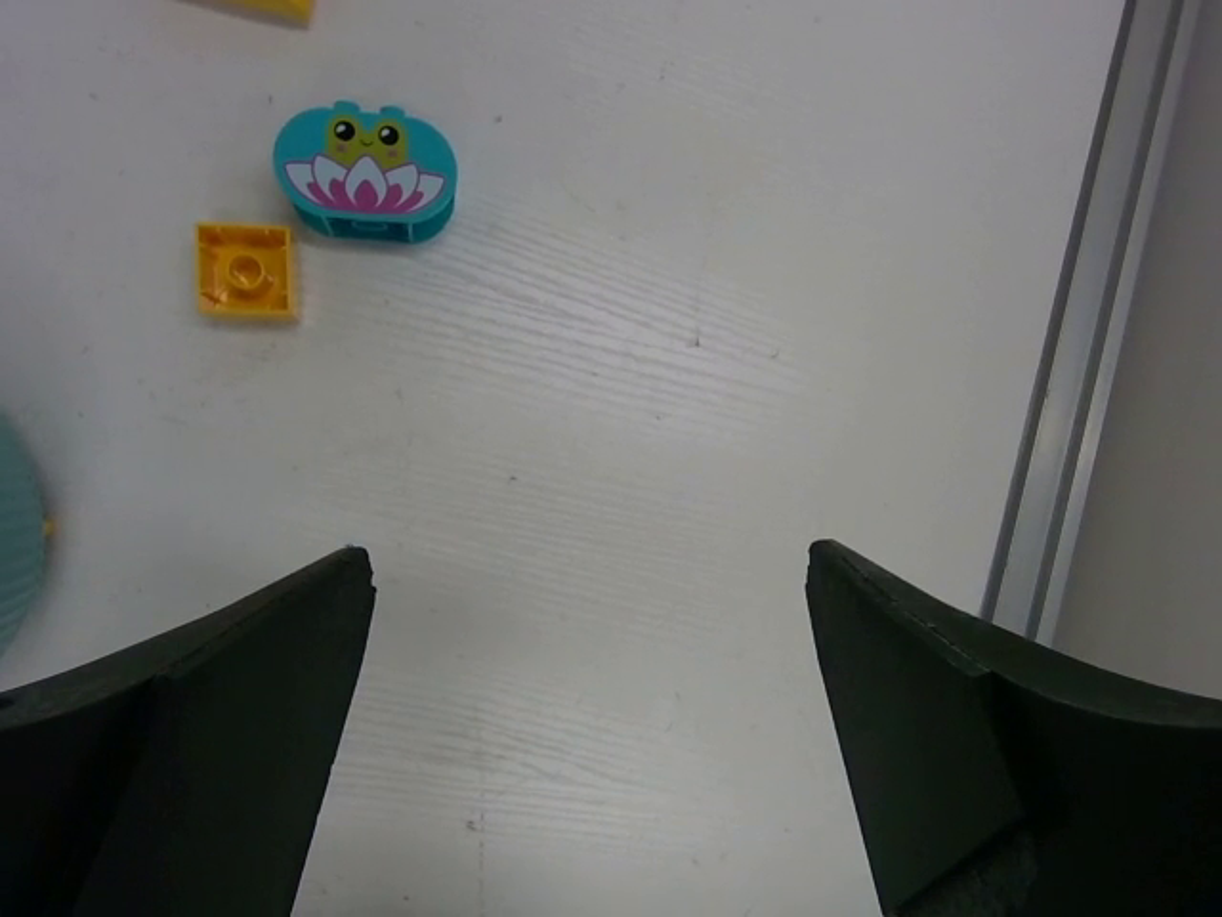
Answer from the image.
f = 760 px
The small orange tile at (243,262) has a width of 3.2 centimeters.
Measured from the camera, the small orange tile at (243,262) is 27.1 centimeters away.
